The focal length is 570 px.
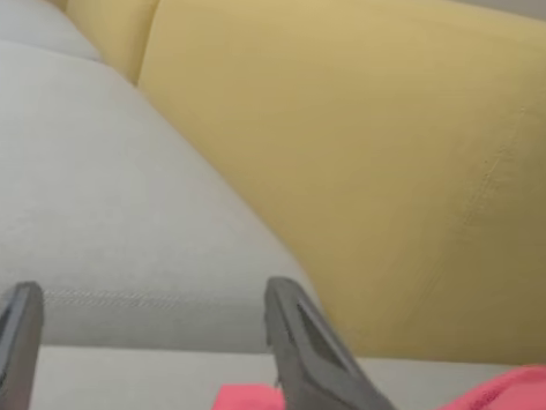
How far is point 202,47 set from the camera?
1.184 m

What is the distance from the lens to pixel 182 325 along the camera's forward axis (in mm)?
549

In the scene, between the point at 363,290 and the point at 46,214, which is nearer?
the point at 46,214

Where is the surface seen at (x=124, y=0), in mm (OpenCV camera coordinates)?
(-438, -607, 1659)

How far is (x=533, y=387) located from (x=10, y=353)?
20.4cm

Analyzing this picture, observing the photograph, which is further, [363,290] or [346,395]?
[363,290]

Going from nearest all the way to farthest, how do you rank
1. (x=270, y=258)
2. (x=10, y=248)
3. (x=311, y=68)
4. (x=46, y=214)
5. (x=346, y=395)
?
(x=346, y=395) → (x=10, y=248) → (x=46, y=214) → (x=270, y=258) → (x=311, y=68)

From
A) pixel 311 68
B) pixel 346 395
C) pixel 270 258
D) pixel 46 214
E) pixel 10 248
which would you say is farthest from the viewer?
pixel 311 68

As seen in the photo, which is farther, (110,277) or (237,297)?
(237,297)

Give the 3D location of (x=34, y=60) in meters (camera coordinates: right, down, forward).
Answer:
(-0.504, -0.312, 1.150)

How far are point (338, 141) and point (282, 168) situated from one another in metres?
0.123

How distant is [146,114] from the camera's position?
3.533 ft

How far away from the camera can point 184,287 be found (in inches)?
22.27

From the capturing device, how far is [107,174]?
687 mm

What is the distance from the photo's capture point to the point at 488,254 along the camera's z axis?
64.3 centimetres

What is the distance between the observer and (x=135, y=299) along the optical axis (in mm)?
527

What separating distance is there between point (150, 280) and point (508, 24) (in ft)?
1.558

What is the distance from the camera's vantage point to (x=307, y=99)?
33.41 inches

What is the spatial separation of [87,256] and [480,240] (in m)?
0.403

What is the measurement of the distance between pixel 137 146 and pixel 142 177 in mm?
136

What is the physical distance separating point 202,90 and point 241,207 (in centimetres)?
41.6

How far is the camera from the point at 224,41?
1.104 m

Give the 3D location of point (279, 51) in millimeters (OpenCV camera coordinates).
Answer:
(7, -241, 930)
